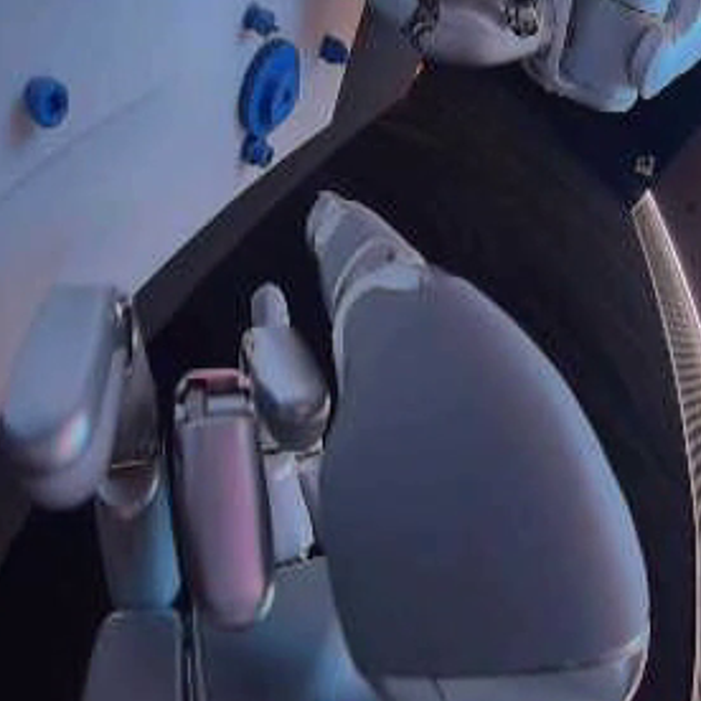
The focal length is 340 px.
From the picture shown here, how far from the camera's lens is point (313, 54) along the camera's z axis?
0.840ft

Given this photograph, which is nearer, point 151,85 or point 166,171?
point 151,85

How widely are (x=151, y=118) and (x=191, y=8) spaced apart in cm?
4.9

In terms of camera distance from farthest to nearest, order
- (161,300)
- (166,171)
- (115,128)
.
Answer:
1. (161,300)
2. (166,171)
3. (115,128)

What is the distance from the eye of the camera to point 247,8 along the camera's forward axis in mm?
161

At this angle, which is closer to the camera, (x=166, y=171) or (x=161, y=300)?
(x=166, y=171)

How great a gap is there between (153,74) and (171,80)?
0.013m

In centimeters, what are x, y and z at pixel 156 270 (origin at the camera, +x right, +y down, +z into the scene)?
(-13.9, -4.6, 21.9)

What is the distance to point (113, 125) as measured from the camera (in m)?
0.124

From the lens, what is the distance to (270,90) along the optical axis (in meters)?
0.211

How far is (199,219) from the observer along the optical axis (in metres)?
0.239

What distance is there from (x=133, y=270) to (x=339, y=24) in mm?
246

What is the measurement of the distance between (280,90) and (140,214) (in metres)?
0.120

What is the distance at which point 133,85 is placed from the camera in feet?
0.401

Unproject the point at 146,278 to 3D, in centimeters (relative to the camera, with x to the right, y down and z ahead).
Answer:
(-14.0, -3.9, 20.8)

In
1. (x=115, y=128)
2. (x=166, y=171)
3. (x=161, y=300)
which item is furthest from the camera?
(x=161, y=300)

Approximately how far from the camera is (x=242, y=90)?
20.2 centimetres

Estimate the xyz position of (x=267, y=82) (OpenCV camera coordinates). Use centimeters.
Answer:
(-5.9, -14.8, 20.5)

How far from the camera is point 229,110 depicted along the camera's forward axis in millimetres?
203

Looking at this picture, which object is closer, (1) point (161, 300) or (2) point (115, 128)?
(2) point (115, 128)

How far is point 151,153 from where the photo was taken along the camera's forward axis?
158 mm

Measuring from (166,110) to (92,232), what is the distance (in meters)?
0.064

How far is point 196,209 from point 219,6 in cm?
11.7
